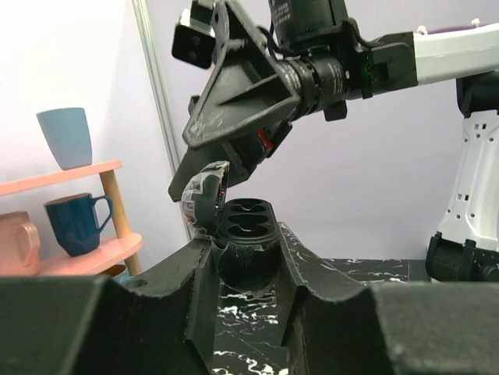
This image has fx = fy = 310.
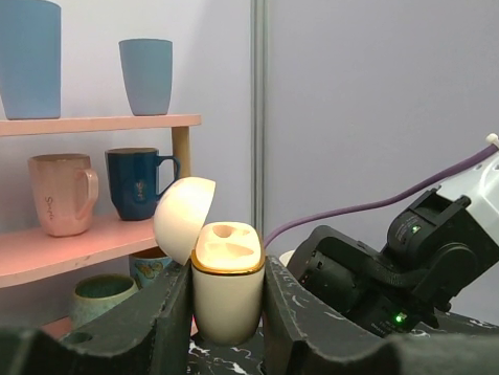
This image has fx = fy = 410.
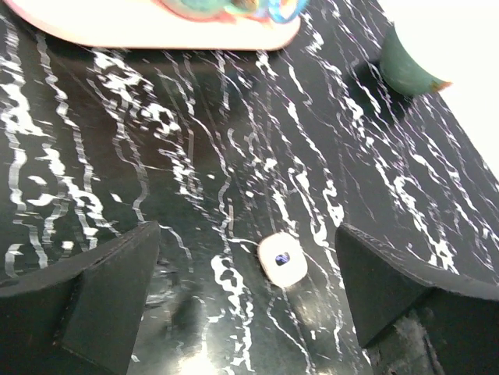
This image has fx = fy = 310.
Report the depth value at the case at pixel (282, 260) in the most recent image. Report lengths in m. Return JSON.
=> {"answer_m": 0.311}
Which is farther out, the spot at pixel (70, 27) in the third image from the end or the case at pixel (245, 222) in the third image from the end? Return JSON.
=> {"answer": "spot at pixel (70, 27) in the third image from the end"}
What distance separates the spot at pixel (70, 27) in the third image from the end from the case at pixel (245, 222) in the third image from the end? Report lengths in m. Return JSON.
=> {"answer_m": 0.862}
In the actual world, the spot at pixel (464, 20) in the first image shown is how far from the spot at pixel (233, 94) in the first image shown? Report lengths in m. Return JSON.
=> {"answer_m": 0.693}
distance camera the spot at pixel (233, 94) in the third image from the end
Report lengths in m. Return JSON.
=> {"answer_m": 0.209}
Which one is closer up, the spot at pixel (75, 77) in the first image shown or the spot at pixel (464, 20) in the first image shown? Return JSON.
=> {"answer": "spot at pixel (464, 20) in the first image shown"}
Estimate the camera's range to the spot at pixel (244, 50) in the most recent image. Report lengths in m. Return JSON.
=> {"answer_m": 0.451}
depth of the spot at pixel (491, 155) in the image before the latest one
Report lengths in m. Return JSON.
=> {"answer_m": 0.350}
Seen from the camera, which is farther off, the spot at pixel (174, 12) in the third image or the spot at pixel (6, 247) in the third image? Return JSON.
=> {"answer": "spot at pixel (174, 12) in the third image"}
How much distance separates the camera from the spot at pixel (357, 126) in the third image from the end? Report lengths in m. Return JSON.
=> {"answer_m": 0.768}
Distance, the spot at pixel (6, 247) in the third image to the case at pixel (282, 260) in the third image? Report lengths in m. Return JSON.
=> {"answer_m": 0.244}
